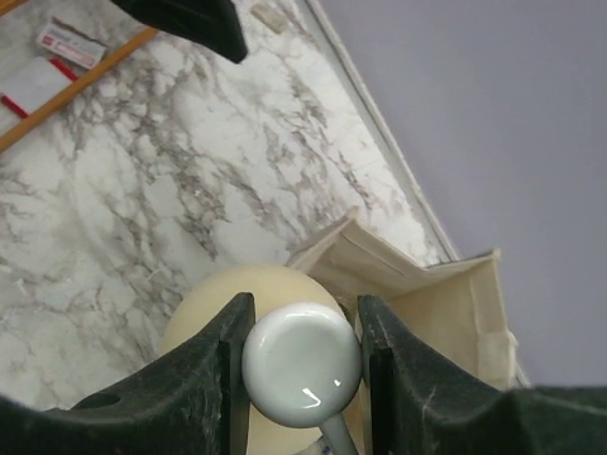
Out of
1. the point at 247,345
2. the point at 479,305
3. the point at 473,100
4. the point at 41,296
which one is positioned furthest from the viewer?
the point at 473,100

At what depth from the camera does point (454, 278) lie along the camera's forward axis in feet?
1.452

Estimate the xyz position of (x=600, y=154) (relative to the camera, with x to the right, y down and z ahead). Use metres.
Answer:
(0.346, -0.085, 0.561)

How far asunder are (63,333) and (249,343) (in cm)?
49.0

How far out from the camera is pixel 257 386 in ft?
0.390

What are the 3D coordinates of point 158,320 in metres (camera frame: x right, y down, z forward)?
(-0.166, 0.107, 0.580)

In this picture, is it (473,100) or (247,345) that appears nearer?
(247,345)

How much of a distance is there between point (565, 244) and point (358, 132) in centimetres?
34.8

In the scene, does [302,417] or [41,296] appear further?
[41,296]

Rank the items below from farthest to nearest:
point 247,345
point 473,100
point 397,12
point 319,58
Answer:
1. point 319,58
2. point 397,12
3. point 473,100
4. point 247,345

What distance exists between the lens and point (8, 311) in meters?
0.526

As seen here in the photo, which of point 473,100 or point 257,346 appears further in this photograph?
point 473,100

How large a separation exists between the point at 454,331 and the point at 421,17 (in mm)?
465

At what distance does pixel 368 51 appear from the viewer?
79.5 cm

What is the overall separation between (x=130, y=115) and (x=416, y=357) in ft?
2.064

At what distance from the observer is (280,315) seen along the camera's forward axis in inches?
4.78

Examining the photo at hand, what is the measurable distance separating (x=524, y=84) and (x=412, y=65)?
0.595 ft

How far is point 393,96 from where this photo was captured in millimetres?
788

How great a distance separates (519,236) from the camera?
69.2cm

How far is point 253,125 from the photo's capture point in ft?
2.351

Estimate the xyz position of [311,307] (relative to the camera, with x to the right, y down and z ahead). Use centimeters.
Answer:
(0.2, 2.0, 12.2)

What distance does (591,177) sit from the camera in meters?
0.579

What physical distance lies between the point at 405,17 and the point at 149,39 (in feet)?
1.175
